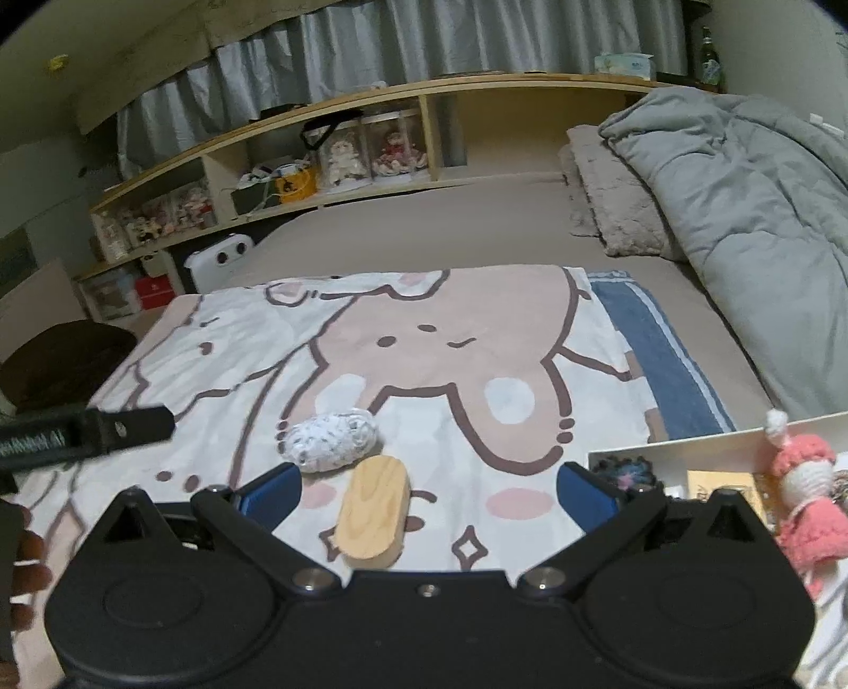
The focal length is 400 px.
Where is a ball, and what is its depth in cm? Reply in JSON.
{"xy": [329, 440], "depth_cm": 30.2}
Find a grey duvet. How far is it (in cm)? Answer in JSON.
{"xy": [742, 212], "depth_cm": 40.1}
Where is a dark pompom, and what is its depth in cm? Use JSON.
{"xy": [626, 472], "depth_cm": 20.3}
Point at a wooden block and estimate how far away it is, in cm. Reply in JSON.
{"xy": [374, 506], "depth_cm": 26.6}
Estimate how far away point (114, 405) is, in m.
0.41
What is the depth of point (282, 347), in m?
0.47
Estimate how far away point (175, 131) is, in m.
1.13
